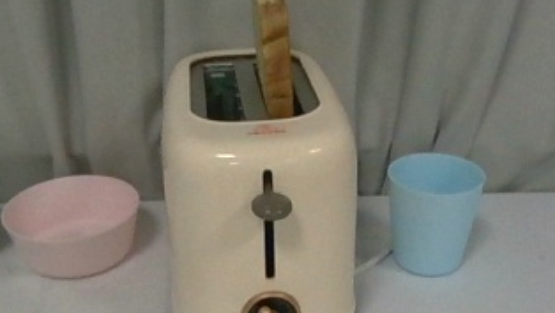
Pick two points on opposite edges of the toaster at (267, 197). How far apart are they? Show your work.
Actual span ≈ 12.6 cm
Edge pixels: (166, 203), (357, 193)
Span in pixels = √((357 − 166)² + (203 − 193)²) = 191 px
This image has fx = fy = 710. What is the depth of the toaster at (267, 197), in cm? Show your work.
Distance from the camera = focal length × actual span ÷ span in pixels = 710 × 12.6 ÷ 191 = 46.8 cm
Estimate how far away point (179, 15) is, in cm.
58.3
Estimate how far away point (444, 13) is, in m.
0.589
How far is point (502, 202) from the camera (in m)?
0.695
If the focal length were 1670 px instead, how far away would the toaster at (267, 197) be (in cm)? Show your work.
Distance from the camera = focal length × actual span ÷ span in pixels = 1670 × 12.6 ÷ 191 = 110.2 cm
